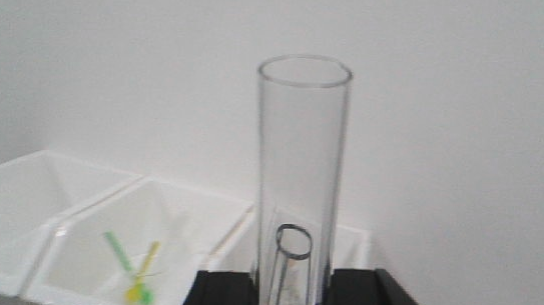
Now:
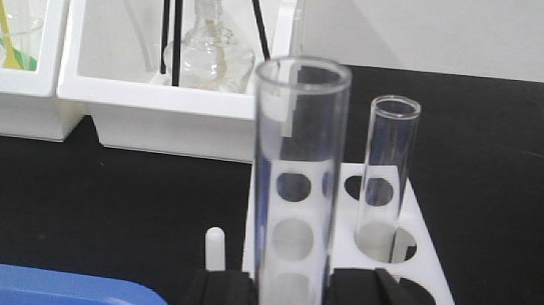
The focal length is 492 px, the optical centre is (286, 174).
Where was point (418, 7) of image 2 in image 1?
[443, 282]
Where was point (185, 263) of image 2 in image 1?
out of view
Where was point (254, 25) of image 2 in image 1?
hidden
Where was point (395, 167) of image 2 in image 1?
out of view
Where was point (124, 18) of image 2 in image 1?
hidden
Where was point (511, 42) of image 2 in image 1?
out of view
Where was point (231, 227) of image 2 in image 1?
out of view
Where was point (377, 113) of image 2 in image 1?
out of view
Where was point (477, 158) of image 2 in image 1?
out of view
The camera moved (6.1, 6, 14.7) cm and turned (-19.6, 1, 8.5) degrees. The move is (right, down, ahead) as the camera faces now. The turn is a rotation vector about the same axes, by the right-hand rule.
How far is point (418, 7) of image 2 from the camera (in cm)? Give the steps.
Match in image 1: (443, 282)
Lens distortion: small
Corrected for the turn = (443, 282) rotated by (19.6, -1, -8.5) degrees = (434, 89)
Shift in y = 89 - 7 = 82 px
Pixels from centre = 89 - 174 = -85 px
Depth = (focal length * move down - pixels from centre * move ahead) / shift = (492 * 6 - (-85) * 14.7) / 82 = (2952 - (-1249.5)) / 82 = 4201.5 / 82 = 51.2 cm
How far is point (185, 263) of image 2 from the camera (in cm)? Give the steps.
Match in image 1: out of view, so can't triangulate
Depth by eye ≈ 29.7 cm
